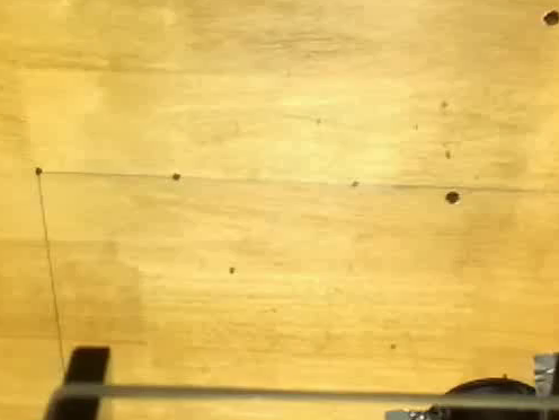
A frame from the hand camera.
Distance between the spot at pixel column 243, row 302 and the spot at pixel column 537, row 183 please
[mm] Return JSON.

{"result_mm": 231}

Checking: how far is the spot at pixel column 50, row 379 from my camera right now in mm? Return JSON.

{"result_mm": 698}

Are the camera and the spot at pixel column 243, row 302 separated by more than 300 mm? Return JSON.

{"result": true}

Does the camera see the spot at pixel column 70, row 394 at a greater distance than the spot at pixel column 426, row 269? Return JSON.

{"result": false}

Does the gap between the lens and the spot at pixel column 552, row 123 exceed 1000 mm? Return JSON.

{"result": false}

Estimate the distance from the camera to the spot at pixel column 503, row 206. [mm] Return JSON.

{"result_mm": 619}

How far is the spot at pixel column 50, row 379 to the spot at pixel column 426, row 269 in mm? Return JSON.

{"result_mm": 331}

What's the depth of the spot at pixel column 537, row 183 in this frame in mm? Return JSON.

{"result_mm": 610}

